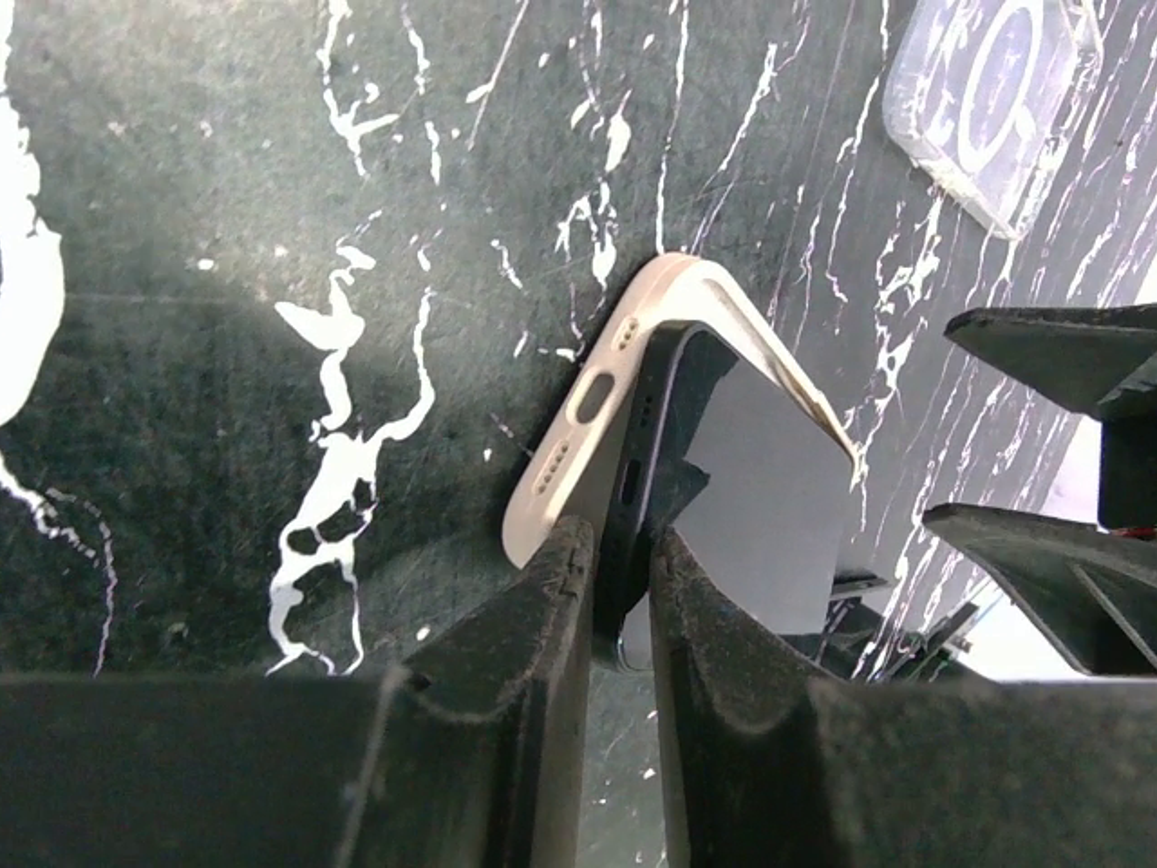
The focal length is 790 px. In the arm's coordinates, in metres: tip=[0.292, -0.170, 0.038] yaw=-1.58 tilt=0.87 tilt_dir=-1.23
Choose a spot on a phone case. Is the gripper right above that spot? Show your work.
Phone case: pixel (686, 288)
Spot straight below the gripper: (534, 482)
Error right in the image ≈ 0.039 m
Error up in the image ≈ 0.032 m
Image right, in the arm's axes = (cos(yaw), sin(yaw)) = (cos(-1.58), sin(-1.58)) = (-0.009, -1.000)
Image up, in the arm's axes = (-sin(yaw), cos(yaw)) = (1.000, -0.009)
Move = error right · image right + error up · image up = 0.039 · (-0.009, -1.000) + 0.032 · (1.000, -0.009) = (0.032, -0.039) m
Target = tip + move = (0.292, -0.170) + (0.032, -0.039) = (0.324, -0.209) m
Distance to move = √(0.032² + (-0.039)²) = 0.050 m
Lined up (within 0.02 m)? 0.050 ≥ 0.02, so no
